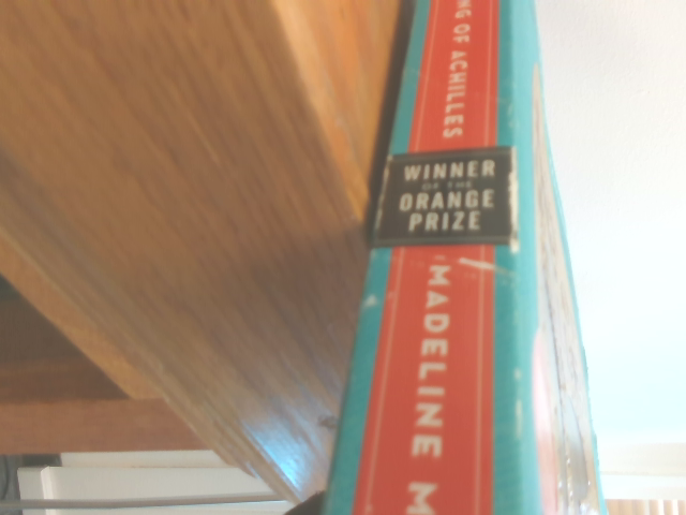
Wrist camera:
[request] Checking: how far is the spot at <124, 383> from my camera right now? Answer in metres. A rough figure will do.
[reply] 0.20 m
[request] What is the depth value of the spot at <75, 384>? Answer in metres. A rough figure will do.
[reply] 0.22 m
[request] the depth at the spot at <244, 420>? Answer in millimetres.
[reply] 173 mm
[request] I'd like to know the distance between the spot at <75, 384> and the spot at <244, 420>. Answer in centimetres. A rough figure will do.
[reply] 8 cm
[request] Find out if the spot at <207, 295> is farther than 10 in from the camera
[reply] no
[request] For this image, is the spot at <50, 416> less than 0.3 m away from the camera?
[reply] yes
